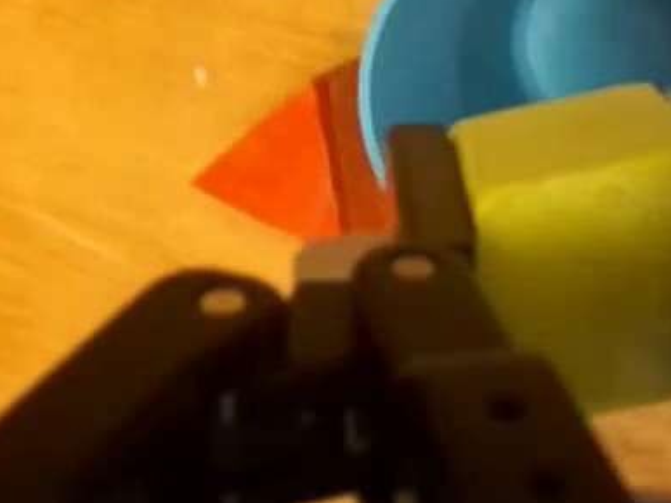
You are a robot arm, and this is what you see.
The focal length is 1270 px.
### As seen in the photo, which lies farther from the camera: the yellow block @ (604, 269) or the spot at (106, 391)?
the yellow block @ (604, 269)

